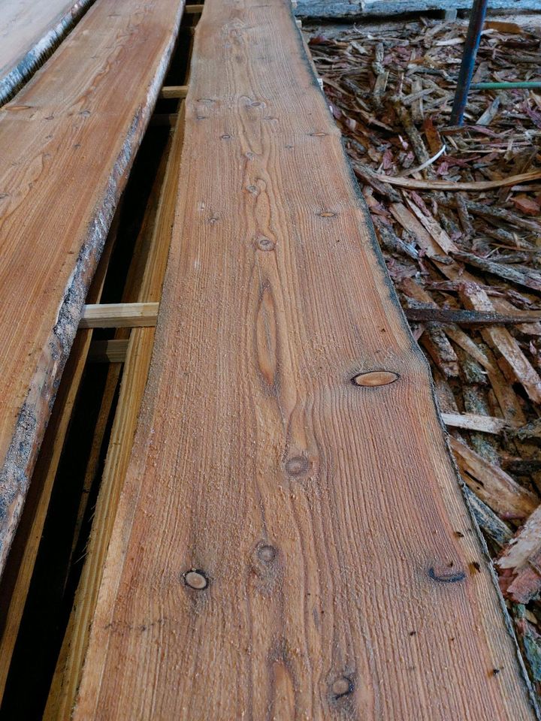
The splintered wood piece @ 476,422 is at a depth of 111.3 centimetres.
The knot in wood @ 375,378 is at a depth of 71.8 centimetres.
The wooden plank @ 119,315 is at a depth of 87.0 centimetres.
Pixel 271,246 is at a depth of 87.7 centimetres.
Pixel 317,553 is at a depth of 60.7 centimetres.
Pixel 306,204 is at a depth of 94.9 centimetres.
